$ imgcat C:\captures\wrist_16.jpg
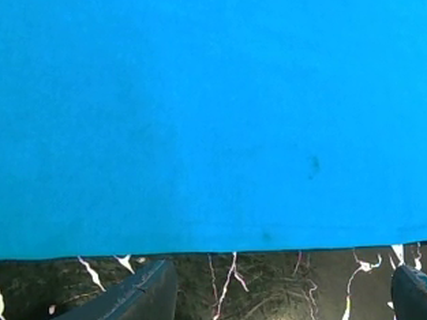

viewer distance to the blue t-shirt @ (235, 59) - 278 mm
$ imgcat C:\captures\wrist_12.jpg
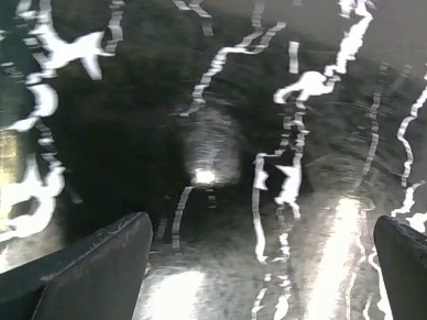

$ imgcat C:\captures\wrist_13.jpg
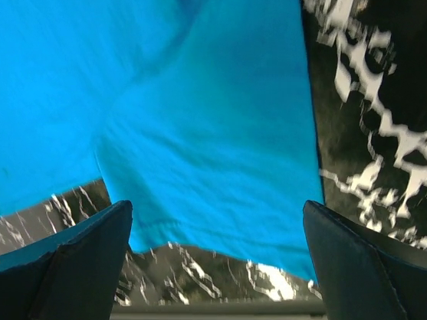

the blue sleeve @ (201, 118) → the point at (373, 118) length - 94 mm
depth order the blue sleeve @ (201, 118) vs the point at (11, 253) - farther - the blue sleeve @ (201, 118)
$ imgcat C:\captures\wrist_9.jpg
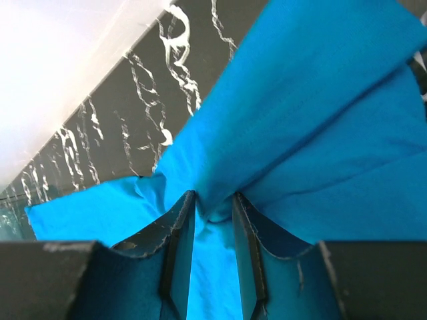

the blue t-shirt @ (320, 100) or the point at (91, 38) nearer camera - the blue t-shirt @ (320, 100)
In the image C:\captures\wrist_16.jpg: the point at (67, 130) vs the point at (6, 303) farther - the point at (67, 130)
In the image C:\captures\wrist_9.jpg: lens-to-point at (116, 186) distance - 242 mm
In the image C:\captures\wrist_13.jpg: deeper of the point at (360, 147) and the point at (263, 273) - the point at (263, 273)
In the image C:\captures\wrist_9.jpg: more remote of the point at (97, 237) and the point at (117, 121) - the point at (97, 237)
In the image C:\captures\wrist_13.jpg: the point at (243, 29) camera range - 143 mm
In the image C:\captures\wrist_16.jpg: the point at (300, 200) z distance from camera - 264 mm
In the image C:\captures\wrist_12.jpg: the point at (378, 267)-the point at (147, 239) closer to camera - the point at (147, 239)
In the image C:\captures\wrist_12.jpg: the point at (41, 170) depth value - 148 mm
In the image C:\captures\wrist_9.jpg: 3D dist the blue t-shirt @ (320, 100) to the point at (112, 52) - 162 mm
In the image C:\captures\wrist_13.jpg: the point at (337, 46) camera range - 139 mm
